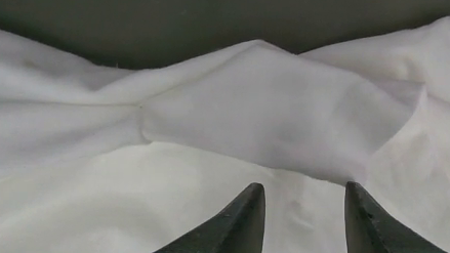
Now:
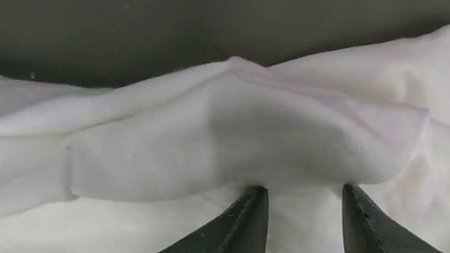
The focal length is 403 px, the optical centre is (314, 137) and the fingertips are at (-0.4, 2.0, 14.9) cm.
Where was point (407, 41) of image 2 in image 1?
[407, 32]
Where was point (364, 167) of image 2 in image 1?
[366, 134]
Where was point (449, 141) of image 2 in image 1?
[447, 116]
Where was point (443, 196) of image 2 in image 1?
[442, 167]
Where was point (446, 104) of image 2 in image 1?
[443, 83]
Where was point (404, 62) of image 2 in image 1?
[404, 49]
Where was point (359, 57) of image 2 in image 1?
[364, 46]
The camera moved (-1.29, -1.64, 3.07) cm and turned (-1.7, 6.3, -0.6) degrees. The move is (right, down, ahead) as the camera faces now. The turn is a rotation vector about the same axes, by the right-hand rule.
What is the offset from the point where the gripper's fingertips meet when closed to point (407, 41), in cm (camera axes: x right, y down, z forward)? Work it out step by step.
In image 1: (407, 32)
Lens distortion: small
Corrected for the turn = (407, 32) rotated by (1.7, -6.3, 0.6) degrees = (363, 22)
Parallax in x = 363 − 407 = -44 px
Pixels from centre = 363 − 314 = 49 px
Depth = (focal length × move right − pixels from centre × move ahead) / parallax = (403 × (-1.29) − 49 × 3.07) / (-44) = (-519.87 − 150.43) / (-44) = -670.3 / (-44) = 15.2 cm
Right of the camera = (x − centre x) × depth / focal length = (407 − 314) × 15.2 / 403 = 3.5 cm
Down from the camera = (y − centre y) × depth / focal length = (41 − 137) × 15.2 / 403 = -3.6 cm
From the fingertips = (right, down, depth) − fingertips = (3.5, -3.6, 15.2) − (-0.4, 2.0, 14.9) = (3.9, -5.6, 0.3) cm
Would closing now pinch that exact spot? no
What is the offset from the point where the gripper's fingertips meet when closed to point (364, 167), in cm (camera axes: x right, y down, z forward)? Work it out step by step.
In image 1: (366, 134)
Lens distortion: small
Corrected for the turn = (366, 134) rotated by (1.7, -6.3, 0.6) degrees = (322, 122)
Parallax in y = 122 − 167 = -45 px
Pixels from centre = 122 − 137 = -15 px
Depth = (focal length × move down − pixels from centre × move ahead) / parallax = (403 × (-1.64) − (-15) × 3.07) / (-45) = (-660.92 − (-46.05)) / (-45) = -614.87 / (-45) = 13.7 cm
Right of the camera = (x − centre x) × depth / focal length = (364 − 314) × 13.7 / 403 = 1.7 cm
Down from the camera = (y − centre y) × depth / focal length = (167 − 137) × 13.7 / 403 = 1.0 cm
From the fingertips = (right, down, depth) − fingertips = (1.7, 1.0, 13.7) − (-0.4, 2.0, 14.9) = (2.1, -1.0, -1.2) cm
Would closing now pinch that exact spot? maybe
